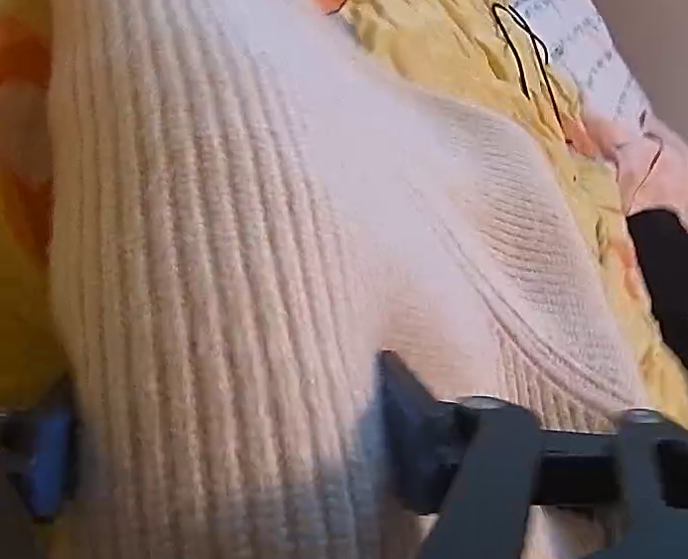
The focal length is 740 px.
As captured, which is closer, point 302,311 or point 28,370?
point 302,311

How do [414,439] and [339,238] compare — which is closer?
[414,439]

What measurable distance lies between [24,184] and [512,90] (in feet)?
1.595

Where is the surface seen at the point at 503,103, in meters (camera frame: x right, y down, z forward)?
(0.125, -0.131, 0.554)

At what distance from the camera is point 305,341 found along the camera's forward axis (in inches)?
4.66

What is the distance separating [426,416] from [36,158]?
121 millimetres

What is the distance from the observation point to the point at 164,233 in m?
0.123

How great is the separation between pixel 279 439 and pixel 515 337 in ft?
0.351

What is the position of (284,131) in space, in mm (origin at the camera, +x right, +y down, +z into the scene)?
(-11, -28, 141)

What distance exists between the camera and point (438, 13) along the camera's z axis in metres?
0.555

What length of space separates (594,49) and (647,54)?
1.156 m

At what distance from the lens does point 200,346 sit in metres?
0.114

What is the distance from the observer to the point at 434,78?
1.487 ft

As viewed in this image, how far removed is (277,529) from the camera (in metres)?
0.105

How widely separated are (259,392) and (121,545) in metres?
0.031

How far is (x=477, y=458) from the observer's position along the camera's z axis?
0.091m

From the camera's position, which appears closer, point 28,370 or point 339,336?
point 339,336

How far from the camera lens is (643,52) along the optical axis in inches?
81.85

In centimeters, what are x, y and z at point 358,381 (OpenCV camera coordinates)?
(0.3, 1.7, 12.1)

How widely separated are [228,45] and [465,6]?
0.533 metres

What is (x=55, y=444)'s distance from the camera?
99mm
